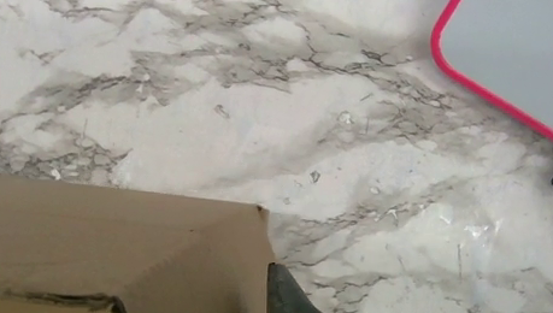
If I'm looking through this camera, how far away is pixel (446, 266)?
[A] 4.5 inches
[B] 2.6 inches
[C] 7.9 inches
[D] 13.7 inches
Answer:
[D]
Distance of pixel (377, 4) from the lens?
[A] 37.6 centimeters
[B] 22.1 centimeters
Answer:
[A]
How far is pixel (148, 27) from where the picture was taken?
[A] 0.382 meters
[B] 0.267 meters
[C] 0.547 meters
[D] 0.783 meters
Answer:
[A]
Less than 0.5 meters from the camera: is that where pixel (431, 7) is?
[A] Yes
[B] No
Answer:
[A]
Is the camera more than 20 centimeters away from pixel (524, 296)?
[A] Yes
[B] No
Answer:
[A]
